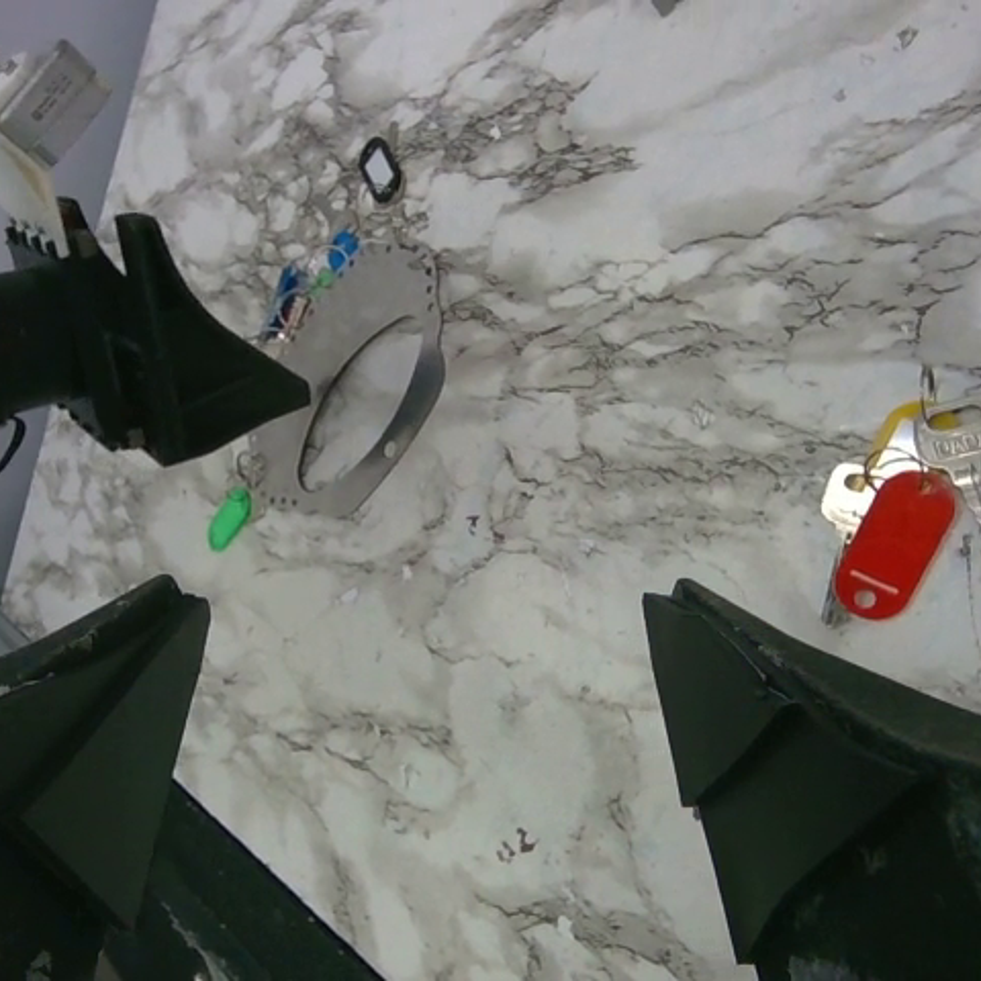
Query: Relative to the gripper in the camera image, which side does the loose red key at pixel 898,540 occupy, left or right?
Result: right
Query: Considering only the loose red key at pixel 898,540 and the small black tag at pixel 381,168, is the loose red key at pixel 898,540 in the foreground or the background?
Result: the foreground
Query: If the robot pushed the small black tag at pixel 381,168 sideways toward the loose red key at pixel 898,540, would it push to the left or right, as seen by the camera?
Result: right
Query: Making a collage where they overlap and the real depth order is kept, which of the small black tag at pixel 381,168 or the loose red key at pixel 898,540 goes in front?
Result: the loose red key
